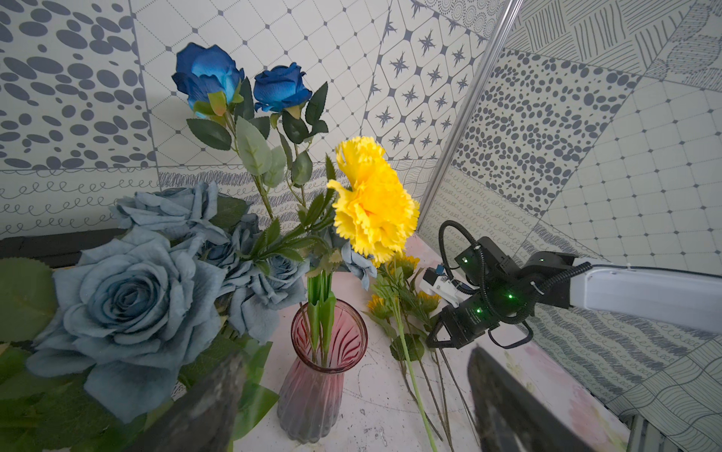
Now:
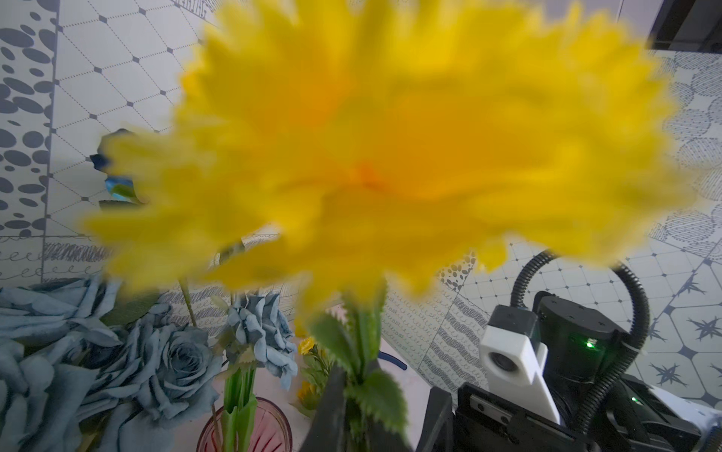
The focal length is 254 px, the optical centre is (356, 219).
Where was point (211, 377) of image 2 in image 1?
[302, 274]
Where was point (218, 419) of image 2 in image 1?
[305, 311]
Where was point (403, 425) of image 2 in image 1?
moved
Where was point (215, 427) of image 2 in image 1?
[303, 317]
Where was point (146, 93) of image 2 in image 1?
[206, 17]
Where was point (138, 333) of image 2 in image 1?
[239, 236]
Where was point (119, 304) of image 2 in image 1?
[220, 210]
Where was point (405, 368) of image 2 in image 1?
hidden
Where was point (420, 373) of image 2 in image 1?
hidden
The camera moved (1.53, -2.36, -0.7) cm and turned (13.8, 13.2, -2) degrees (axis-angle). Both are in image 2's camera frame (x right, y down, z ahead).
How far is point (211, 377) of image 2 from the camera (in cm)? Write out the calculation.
In image 1: (302, 274)
Lens distortion: small, but non-square pixels can throw off triangulation
Depth ≈ 21.7 cm
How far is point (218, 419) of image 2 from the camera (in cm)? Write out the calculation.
In image 1: (305, 311)
Lens distortion: small, but non-square pixels can throw off triangulation
Depth ≈ 28.0 cm
